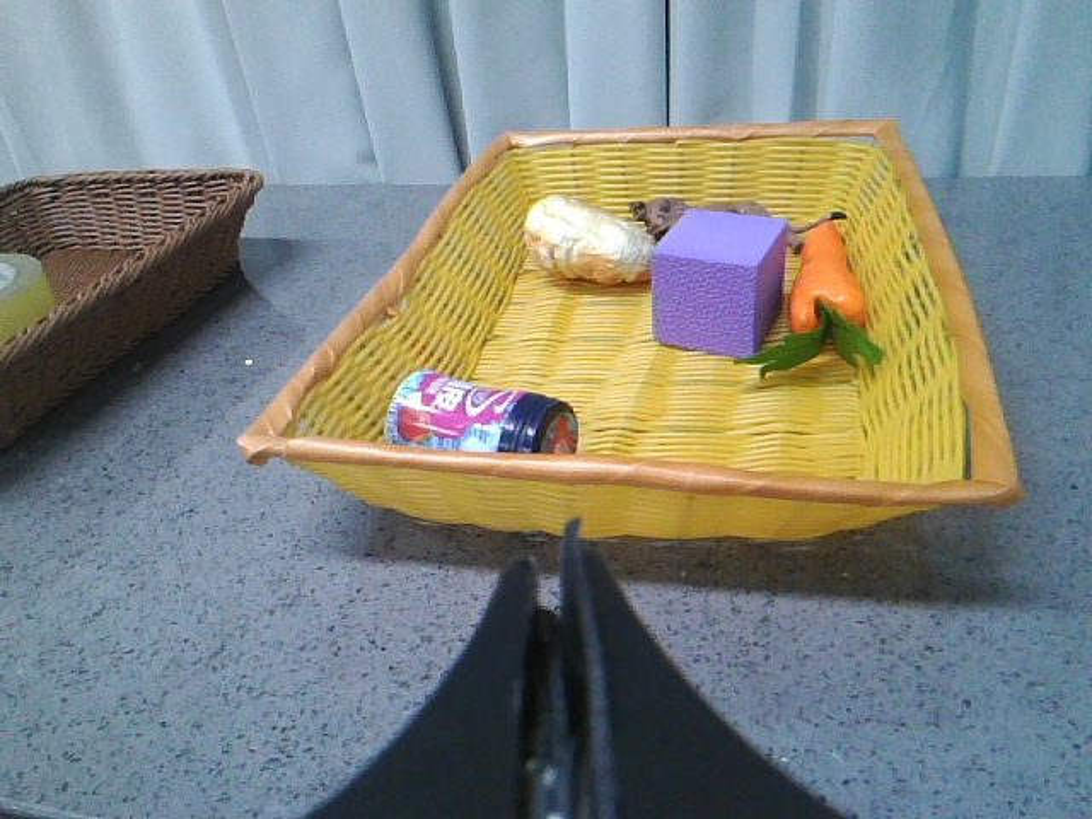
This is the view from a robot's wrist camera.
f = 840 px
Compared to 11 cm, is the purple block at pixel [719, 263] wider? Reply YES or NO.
NO
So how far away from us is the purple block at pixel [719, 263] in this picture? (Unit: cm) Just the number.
44.4
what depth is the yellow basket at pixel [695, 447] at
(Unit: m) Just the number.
0.409
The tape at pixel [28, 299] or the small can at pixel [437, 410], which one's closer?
small can
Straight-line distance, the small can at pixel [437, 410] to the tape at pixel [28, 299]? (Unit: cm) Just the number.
30.7
